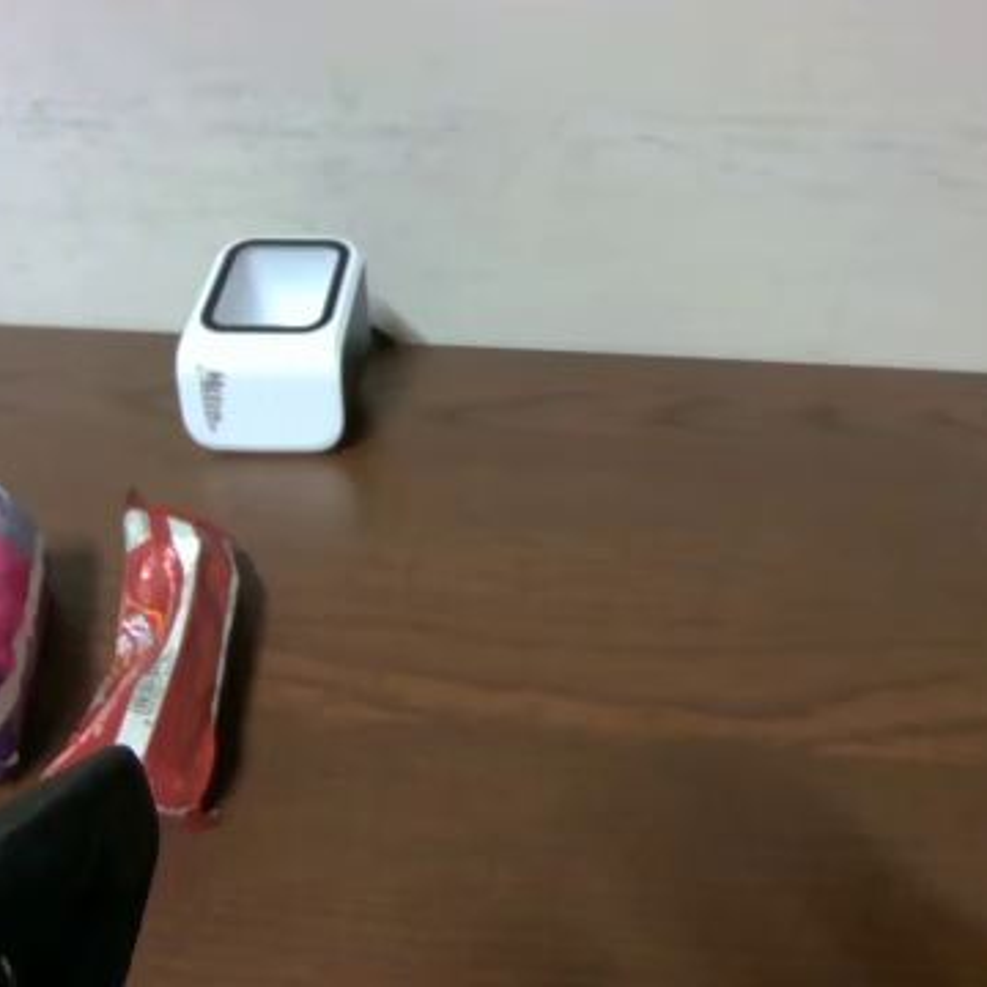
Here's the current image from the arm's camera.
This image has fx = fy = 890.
- Which is nearer the gripper: the white desktop scanner at column 272, row 344, or the red wrapper at column 152, row 714?
A) the white desktop scanner
B) the red wrapper
- B) the red wrapper
